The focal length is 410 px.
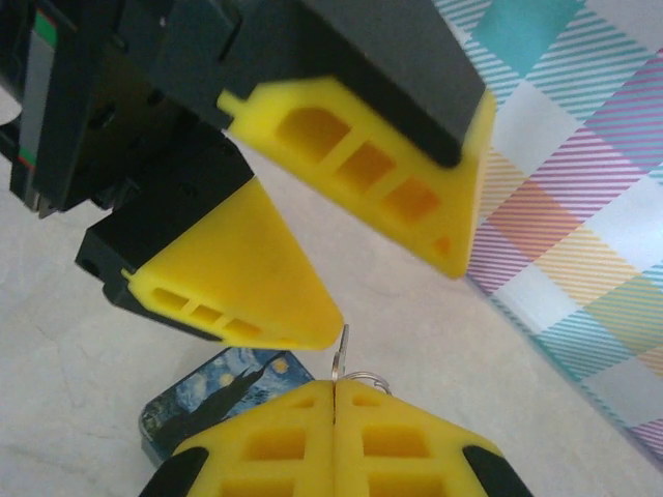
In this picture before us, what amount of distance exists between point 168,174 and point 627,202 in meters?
0.536

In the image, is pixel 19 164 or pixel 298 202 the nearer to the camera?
pixel 19 164

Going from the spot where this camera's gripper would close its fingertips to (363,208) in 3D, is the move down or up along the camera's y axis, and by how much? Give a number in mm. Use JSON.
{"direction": "up", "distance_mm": 43}

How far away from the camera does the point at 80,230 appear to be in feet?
1.437

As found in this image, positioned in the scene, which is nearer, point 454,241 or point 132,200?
point 454,241

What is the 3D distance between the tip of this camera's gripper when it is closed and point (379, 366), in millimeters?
401

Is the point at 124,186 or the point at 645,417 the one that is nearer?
the point at 124,186

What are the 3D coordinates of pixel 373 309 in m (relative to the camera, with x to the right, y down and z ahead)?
(0.060, 0.076, 0.523)

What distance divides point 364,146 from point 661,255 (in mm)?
564

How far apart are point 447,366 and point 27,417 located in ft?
1.428

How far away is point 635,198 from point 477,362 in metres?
0.272

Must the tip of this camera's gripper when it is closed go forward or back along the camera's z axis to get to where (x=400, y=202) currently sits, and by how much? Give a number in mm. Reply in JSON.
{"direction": "back", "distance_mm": 19}

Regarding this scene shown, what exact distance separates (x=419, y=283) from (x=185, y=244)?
500mm

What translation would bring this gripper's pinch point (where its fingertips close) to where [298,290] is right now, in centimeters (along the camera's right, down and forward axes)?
(-1.0, -2.2, 3.8)

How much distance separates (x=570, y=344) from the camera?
588 millimetres

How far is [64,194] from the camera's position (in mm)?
89

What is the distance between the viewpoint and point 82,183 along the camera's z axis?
0.296 ft

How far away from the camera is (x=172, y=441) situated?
0.288 meters

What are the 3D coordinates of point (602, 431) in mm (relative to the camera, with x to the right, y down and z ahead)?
(372, 245, 543)

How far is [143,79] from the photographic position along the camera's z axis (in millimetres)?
76

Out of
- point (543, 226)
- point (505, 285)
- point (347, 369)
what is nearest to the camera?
point (347, 369)

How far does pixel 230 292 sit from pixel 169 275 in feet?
0.056

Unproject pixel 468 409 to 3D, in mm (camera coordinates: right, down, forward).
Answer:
(170, 192, 486)

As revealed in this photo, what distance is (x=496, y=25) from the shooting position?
489mm

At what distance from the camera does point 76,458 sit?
32.2 centimetres

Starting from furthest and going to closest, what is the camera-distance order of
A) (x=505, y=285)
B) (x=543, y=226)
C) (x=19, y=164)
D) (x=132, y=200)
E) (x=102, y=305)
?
(x=505, y=285), (x=543, y=226), (x=102, y=305), (x=132, y=200), (x=19, y=164)

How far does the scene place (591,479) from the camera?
491mm
